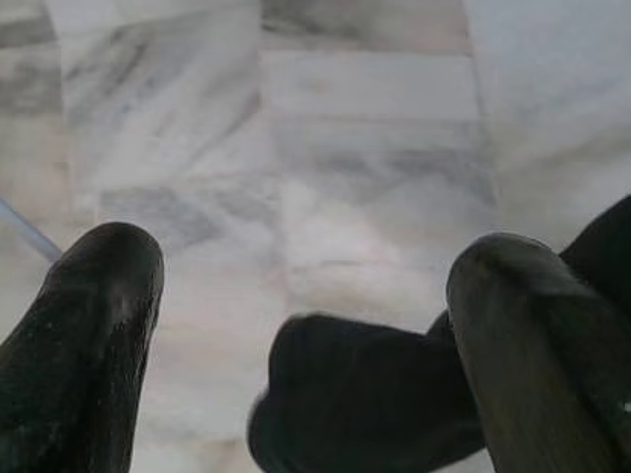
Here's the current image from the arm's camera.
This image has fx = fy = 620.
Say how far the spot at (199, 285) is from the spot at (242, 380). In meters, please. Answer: 0.140 m.
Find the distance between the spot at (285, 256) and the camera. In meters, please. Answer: 0.820 m.
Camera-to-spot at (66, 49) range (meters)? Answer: 1.003 m.
